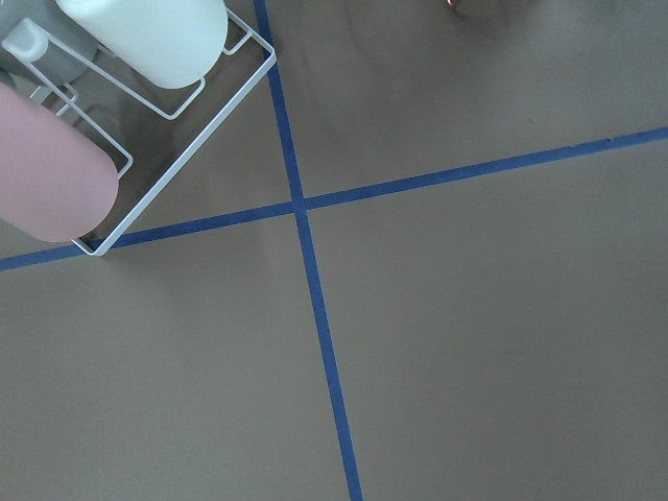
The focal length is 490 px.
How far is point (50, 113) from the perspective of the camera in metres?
0.307

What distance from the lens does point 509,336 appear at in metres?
0.399

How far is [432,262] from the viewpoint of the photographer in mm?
404

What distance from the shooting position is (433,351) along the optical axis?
399 millimetres

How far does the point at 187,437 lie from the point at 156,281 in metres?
0.131

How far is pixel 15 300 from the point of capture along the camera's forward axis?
408 mm

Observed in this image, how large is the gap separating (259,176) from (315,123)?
66mm

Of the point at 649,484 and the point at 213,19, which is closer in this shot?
the point at 213,19

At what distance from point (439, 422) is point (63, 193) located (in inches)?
12.81

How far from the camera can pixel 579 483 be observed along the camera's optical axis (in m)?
0.390

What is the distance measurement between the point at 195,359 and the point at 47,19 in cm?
26.0

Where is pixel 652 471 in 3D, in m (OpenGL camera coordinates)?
(0.257, -0.176, -0.389)

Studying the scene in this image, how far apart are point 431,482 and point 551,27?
0.396 meters

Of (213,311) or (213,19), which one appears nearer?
(213,19)

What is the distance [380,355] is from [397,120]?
0.650ft

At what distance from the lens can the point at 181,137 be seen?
0.415 metres

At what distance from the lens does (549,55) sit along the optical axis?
41.5 cm

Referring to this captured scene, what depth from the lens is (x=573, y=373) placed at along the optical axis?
39.6cm

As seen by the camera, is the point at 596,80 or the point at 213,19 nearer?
the point at 213,19

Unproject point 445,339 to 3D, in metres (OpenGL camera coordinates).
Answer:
(0.091, -0.071, -0.400)

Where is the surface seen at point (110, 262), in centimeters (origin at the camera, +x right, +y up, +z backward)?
(-18.9, -0.8, -40.9)
